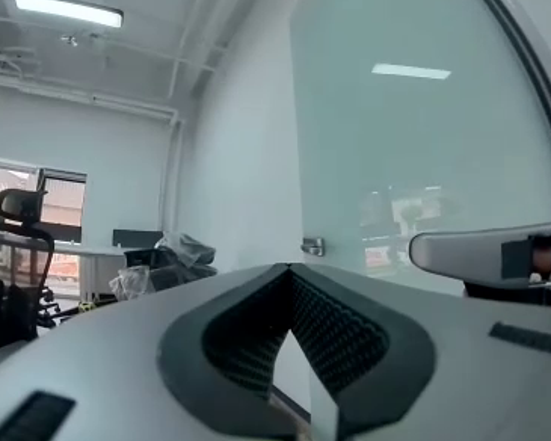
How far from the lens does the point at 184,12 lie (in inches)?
79.60

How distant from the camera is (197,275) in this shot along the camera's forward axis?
74.63 inches

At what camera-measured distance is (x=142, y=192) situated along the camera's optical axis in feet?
10.965

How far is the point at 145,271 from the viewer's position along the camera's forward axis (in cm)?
170.4

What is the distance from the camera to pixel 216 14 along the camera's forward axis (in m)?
1.849

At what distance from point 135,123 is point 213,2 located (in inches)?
91.12

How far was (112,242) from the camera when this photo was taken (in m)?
3.023

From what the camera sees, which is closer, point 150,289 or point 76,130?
point 150,289

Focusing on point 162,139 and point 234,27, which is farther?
point 162,139

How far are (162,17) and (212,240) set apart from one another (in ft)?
9.618

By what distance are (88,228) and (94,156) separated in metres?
1.097

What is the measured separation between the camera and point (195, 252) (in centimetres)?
176.9

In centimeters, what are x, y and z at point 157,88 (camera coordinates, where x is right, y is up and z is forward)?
(-208.9, 215.4, 324.2)

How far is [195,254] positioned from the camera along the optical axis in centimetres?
176.4

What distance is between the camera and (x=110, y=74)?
110.98 inches

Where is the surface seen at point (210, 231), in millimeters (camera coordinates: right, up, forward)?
(-669, -130, 2383)

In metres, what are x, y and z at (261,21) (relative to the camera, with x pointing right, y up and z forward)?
(-0.155, 1.836, 1.611)

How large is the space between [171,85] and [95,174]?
1.801 metres

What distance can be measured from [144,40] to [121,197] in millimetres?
2411

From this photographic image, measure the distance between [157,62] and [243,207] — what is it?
3.318m

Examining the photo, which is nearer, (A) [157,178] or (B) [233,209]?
(B) [233,209]
